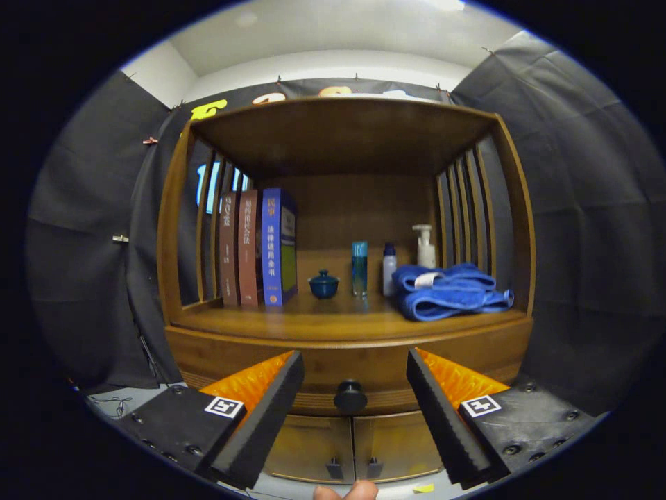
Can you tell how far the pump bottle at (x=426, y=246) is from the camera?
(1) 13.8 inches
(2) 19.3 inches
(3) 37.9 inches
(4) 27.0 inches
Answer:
(2)
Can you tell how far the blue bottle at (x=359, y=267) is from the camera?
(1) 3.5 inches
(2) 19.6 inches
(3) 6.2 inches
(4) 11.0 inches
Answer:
(2)
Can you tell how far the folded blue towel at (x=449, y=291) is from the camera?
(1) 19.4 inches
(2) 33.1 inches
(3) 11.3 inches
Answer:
(3)
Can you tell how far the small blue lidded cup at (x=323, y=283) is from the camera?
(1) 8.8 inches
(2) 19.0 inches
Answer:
(2)
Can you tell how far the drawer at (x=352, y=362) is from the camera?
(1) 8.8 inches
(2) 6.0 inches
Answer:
(1)
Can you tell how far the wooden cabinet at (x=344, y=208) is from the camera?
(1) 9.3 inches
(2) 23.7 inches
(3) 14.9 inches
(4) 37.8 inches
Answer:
(2)
